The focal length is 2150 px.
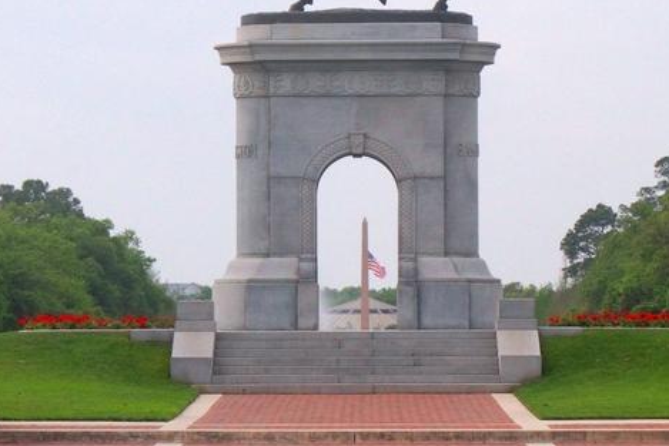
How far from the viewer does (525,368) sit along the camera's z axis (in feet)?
137

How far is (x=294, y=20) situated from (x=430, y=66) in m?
3.17

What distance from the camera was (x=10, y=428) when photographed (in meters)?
30.0

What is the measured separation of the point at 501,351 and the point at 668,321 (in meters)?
7.77

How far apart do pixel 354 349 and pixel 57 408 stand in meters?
9.97

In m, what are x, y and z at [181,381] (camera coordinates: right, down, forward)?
(-2.96, 3.07, 41.78)

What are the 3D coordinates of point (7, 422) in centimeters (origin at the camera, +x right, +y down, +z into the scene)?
(-472, 288, 3110)

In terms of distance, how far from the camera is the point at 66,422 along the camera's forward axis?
102 ft

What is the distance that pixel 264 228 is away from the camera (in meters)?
47.0

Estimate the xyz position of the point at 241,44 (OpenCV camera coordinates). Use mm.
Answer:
(-2024, -3892, 46876)

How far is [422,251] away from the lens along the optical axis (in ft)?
153

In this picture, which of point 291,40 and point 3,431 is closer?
point 3,431

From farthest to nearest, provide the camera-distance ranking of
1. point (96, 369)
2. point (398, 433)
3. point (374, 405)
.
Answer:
point (96, 369), point (374, 405), point (398, 433)

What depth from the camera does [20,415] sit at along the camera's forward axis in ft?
106

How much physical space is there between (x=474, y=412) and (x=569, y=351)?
32.8ft

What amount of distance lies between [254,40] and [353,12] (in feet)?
7.36

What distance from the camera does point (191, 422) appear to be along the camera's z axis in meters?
32.2

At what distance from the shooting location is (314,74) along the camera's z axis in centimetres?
4694

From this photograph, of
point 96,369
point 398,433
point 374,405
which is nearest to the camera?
point 398,433

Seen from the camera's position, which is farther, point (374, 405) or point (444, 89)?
point (444, 89)

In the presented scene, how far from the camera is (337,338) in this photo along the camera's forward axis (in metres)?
42.7

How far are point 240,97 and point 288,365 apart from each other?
7823mm

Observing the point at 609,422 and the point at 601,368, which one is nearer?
the point at 609,422
